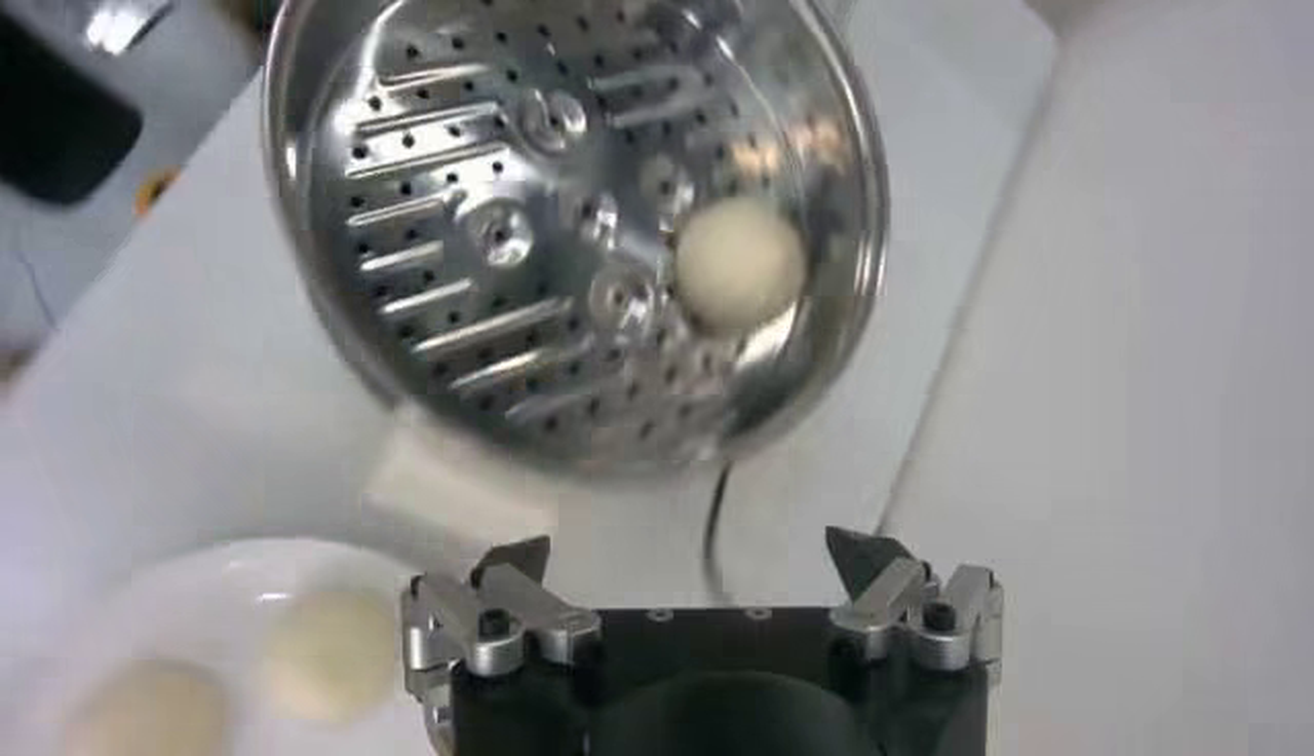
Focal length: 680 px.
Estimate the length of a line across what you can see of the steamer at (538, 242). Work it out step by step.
Physical size: about 27.9 cm
Edges: (294, 242), (885, 242)
Size in the image = 885 - 294 = 591 px
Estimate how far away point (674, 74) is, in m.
0.399
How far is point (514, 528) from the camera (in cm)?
29.7
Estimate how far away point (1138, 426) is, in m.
0.436
